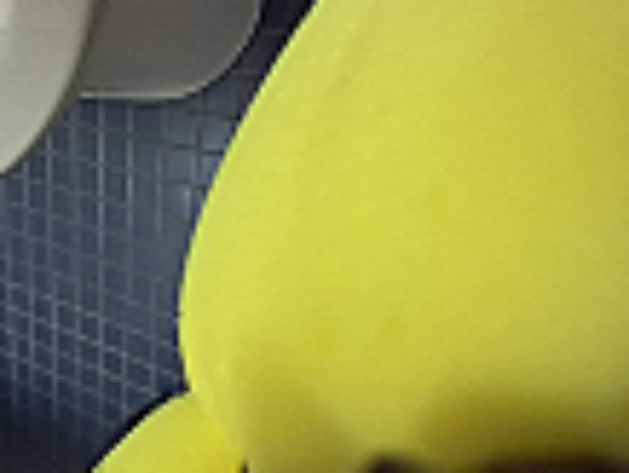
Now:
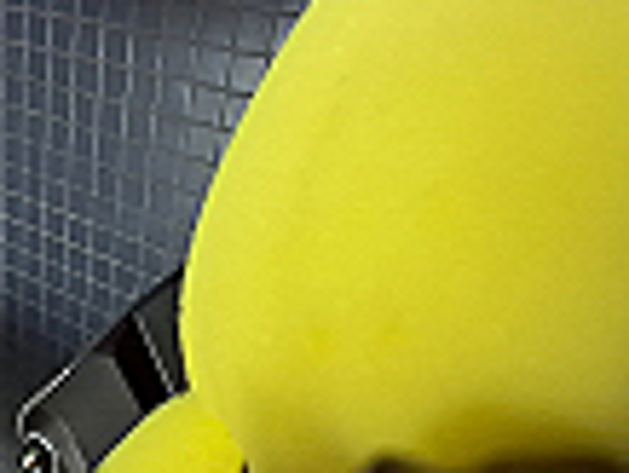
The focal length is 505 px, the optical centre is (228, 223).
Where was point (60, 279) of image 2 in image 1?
[72, 371]
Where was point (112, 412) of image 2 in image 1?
out of view
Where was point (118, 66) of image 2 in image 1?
[118, 169]
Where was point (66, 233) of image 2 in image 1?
[76, 326]
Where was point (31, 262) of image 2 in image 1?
[44, 354]
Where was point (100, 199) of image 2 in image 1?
[111, 295]
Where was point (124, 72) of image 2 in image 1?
[124, 175]
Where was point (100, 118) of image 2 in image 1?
[104, 218]
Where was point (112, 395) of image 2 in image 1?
out of view
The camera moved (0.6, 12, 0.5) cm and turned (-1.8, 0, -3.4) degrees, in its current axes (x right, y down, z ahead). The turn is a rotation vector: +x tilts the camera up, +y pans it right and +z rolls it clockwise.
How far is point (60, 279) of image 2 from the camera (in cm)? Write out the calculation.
Same point in image 1: (72, 371)
Lens distortion: small
With the camera's turn undone = (72, 371) rotated by (1.8, 0, 3.4) degrees = (65, 345)
Shift in y = 345 − 279 = 66 px
Pixels from centre = 345 − 223 = 122 px
Depth = (focal length × move down − pixels from centre × move ahead) / shift = (505 × 12 − 122 × 0.5) / 66 = (6060 − 61) / 66 = 5999 / 66 = 90.9 cm
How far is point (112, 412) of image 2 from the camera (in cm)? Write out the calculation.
Same point in image 1: out of view, so can't triangulate
Estimated depth ≈ 52.3 cm
